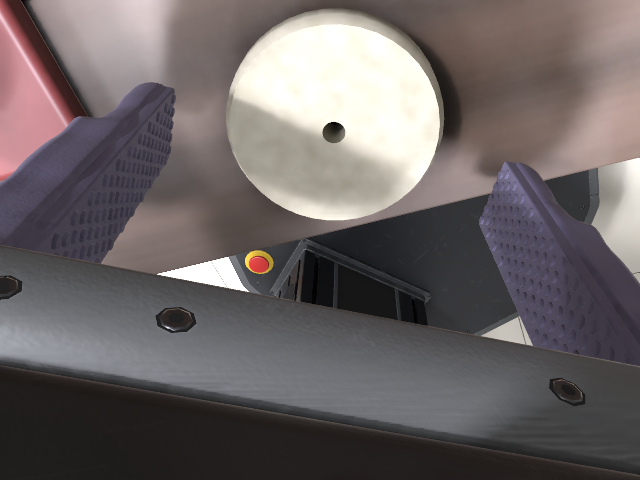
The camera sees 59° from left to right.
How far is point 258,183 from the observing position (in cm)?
20.9

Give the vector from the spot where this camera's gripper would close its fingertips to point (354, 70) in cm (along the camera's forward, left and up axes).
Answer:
(0.0, -0.6, 2.9)

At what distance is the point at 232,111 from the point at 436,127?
0.069 meters

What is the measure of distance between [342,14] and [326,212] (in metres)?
0.071

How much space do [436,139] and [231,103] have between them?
0.233 feet

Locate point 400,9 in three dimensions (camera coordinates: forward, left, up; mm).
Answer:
(188, -26, 76)

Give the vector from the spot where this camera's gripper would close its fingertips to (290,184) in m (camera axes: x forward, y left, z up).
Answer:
(0.025, 0.016, -0.006)

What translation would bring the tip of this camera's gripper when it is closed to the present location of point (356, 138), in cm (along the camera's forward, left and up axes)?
(1.3, -0.8, 0.9)

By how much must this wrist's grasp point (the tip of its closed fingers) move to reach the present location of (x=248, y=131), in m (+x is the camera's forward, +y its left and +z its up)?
(0.014, 0.030, 0.012)

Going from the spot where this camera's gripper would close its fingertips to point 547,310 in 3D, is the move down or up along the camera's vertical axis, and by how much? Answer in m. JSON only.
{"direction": "down", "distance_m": 0.043}

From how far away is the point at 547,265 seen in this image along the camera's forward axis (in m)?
0.141

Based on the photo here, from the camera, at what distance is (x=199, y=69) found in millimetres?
202

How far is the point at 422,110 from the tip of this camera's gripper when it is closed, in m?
0.035

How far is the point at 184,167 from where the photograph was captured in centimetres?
22.5

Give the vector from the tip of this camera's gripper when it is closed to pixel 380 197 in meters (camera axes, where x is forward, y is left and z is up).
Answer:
(0.026, -0.017, -0.010)

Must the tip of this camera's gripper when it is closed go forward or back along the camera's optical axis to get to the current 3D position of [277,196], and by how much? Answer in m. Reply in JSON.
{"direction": "forward", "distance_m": 0.028}

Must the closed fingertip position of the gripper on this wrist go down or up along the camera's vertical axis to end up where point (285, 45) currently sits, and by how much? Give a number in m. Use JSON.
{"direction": "up", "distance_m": 0.035}

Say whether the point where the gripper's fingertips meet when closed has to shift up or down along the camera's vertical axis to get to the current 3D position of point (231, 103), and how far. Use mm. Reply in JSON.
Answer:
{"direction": "up", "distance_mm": 20}

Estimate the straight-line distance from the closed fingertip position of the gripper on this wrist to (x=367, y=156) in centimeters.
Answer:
2.1

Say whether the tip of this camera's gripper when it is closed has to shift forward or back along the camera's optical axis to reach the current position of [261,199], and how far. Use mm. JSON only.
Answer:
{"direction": "forward", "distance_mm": 48}
